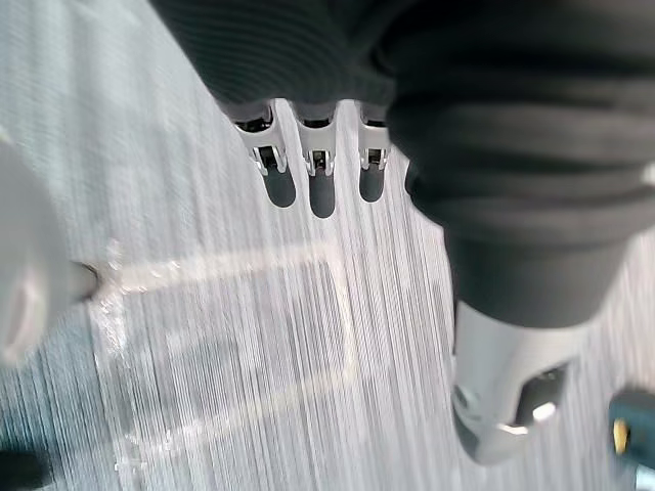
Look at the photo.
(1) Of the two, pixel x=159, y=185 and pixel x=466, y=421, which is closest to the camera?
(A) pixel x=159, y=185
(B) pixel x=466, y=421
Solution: (B) pixel x=466, y=421
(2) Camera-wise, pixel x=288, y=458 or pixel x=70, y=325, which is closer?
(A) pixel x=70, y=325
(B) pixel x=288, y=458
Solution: (A) pixel x=70, y=325
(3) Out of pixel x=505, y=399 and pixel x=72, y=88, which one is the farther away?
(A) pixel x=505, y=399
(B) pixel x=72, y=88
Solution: (B) pixel x=72, y=88
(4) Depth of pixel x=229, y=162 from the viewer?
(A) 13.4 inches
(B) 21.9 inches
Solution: (B) 21.9 inches
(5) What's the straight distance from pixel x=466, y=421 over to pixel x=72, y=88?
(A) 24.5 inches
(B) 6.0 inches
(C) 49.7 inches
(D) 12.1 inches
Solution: (A) 24.5 inches
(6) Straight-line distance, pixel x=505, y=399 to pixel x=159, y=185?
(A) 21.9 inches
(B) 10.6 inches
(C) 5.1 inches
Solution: (A) 21.9 inches
